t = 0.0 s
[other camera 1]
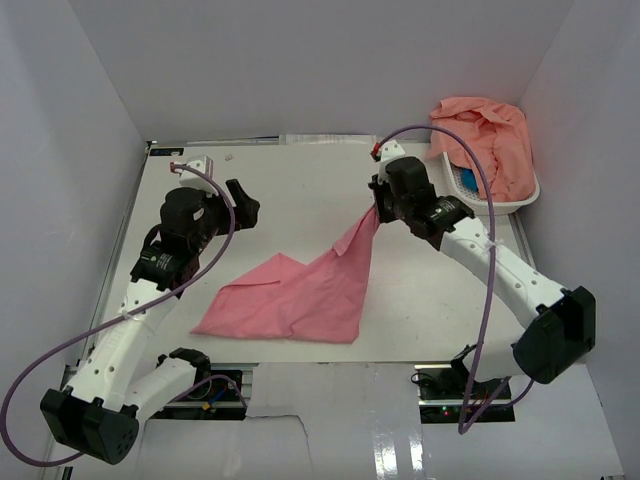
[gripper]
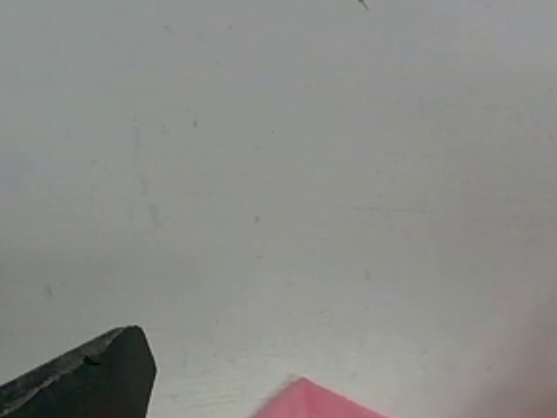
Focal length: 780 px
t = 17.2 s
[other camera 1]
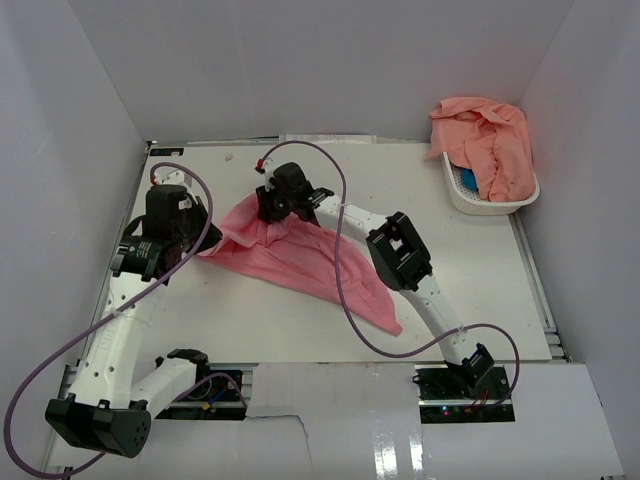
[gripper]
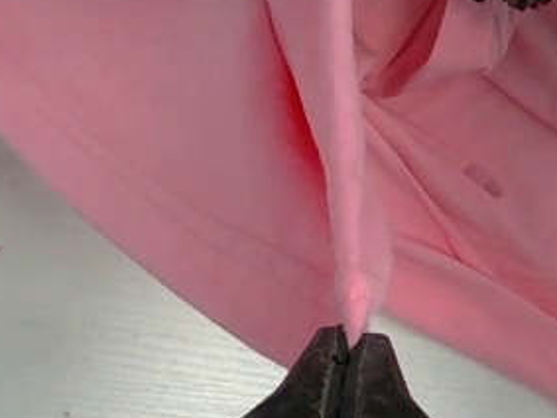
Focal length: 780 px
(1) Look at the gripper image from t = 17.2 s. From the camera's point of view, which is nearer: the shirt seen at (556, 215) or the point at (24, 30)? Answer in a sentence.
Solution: Of the shirt seen at (556, 215) and the point at (24, 30), the camera is closer to the point at (24, 30).
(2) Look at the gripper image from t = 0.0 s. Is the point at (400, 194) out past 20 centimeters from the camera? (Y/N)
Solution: Y
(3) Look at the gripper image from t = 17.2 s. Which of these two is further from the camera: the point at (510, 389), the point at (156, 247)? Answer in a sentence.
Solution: Between the point at (510, 389) and the point at (156, 247), the more distant from the lens is the point at (510, 389).
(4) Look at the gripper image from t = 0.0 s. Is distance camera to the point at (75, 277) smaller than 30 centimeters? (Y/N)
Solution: N
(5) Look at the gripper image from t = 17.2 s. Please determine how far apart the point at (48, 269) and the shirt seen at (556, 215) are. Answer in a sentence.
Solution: The point at (48, 269) and the shirt seen at (556, 215) are 25.9 centimeters apart.
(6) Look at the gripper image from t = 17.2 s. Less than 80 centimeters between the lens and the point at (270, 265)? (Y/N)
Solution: Y
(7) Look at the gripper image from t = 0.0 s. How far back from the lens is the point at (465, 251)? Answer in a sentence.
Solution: The point at (465, 251) has a depth from the camera of 45.4 centimeters.
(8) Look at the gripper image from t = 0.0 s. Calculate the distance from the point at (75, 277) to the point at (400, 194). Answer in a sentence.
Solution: The point at (400, 194) lies at a distance from the point at (75, 277) of about 18.7 centimeters.
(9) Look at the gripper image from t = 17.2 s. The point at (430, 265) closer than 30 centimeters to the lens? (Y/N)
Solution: N
